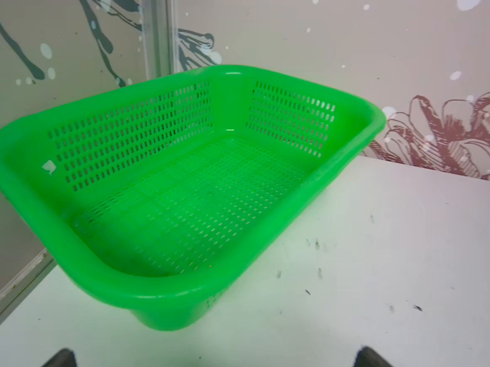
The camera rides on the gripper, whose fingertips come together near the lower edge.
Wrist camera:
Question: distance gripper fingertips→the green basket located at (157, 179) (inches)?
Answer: 11.6 in away.

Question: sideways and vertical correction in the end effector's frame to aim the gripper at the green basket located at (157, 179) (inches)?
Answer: The gripper should go 2.7 in left and 2.3 in down.

